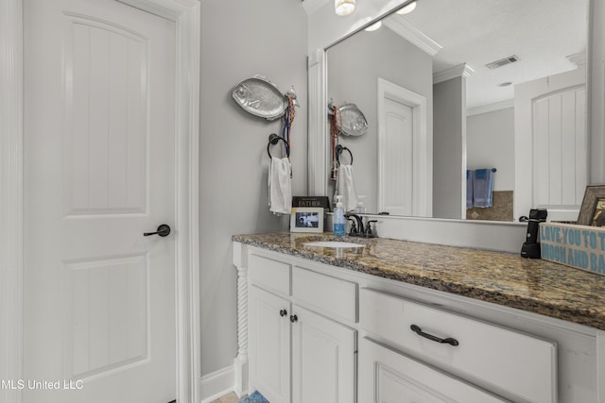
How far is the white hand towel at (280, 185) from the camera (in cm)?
182.1
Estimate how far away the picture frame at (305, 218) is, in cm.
189.1
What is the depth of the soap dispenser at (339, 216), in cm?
172.9
